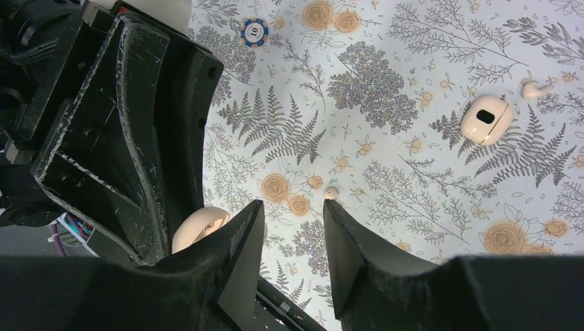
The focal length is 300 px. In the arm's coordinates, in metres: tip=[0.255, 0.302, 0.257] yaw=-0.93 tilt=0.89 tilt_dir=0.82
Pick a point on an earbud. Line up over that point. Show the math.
Earbud: pixel (532, 92)
Where the gripper would land: (338, 181)
Offset right in the picture ≈ 0.225 m
Offset up in the picture ≈ 0.102 m
Picture right, in the arm's axes = (cos(yaw), sin(yaw)) = (cos(-0.93), sin(-0.93)) = (0.598, -0.802)
Picture up, in the arm's axes = (-sin(yaw), cos(yaw)) = (0.802, 0.598)
Move = offset right × picture right + offset up × picture up = 0.225 × (0.598, -0.802) + 0.102 × (0.802, 0.598) = (0.216, -0.119) m
New position = tip + move = (0.255, 0.302) + (0.216, -0.119) = (0.471, 0.183) m
Length of the move = √(0.216² + (-0.119)²) = 0.247 m
Lined up to begin with (within 0.02 m)? 0.247 ≥ 0.02, so no
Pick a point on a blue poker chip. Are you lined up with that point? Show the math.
Blue poker chip: pixel (254, 29)
Where the gripper would land: (338, 181)
Offset right in the picture ≈ -0.112 m
Offset up in the picture ≈ 0.212 m
Picture right, in the arm's axes = (cos(yaw), sin(yaw)) = (cos(-0.93), sin(-0.93)) = (0.598, -0.802)
Picture up, in the arm's axes = (-sin(yaw), cos(yaw)) = (0.802, 0.598)
Move = offset right × picture right + offset up × picture up = -0.112 × (0.598, -0.802) + 0.212 × (0.802, 0.598) = (0.103, 0.217) m
New position = tip + move = (0.255, 0.302) + (0.103, 0.217) = (0.358, 0.519) m
Length of the move = √(0.103² + 0.217²) = 0.240 m
Lined up (within 0.02 m)? 0.240 ≥ 0.02, so no
